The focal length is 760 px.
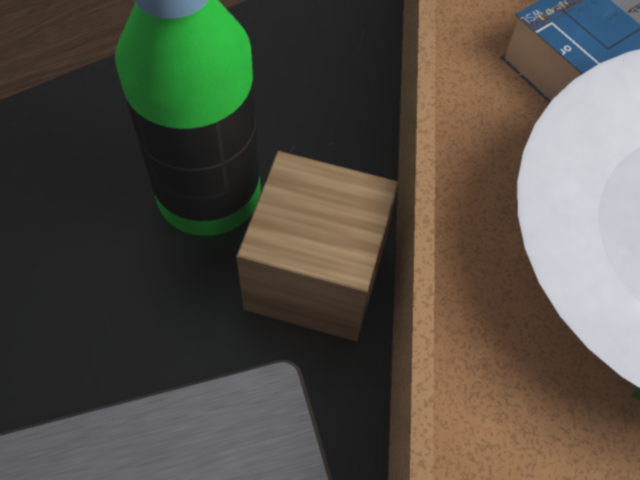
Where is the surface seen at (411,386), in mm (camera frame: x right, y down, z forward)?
(34, 55, 285)

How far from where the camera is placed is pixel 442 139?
1.411 feet

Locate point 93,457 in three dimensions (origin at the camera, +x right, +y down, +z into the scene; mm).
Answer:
(-98, 95, 330)

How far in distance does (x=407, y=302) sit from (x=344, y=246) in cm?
3.7

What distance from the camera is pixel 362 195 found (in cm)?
34.4

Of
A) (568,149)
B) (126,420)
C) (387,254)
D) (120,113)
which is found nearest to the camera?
(126,420)

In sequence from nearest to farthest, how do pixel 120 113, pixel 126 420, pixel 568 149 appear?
pixel 126 420
pixel 568 149
pixel 120 113

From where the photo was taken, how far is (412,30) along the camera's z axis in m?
0.407

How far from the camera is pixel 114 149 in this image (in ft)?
1.389

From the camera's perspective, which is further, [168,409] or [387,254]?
[387,254]

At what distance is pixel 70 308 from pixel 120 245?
0.041 metres

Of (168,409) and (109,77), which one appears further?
(109,77)

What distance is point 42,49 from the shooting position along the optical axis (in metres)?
1.573

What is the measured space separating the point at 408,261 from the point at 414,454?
0.090 metres

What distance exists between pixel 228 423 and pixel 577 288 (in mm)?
167

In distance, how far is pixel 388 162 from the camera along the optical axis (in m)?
0.425

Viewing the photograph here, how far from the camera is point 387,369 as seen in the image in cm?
36.6

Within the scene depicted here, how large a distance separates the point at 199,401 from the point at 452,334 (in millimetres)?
126

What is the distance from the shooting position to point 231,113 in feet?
1.060

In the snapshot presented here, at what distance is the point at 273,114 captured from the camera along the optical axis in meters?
0.439

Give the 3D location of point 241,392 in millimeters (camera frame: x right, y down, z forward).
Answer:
(-36, 70, 346)

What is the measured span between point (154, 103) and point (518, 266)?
0.662 feet
